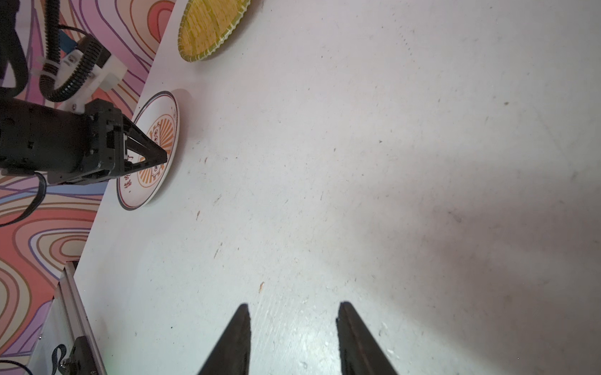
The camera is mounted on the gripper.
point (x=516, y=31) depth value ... 146 mm.
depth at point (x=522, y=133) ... 135 mm.
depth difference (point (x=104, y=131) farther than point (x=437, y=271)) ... 84 mm.
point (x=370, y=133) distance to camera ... 183 mm.
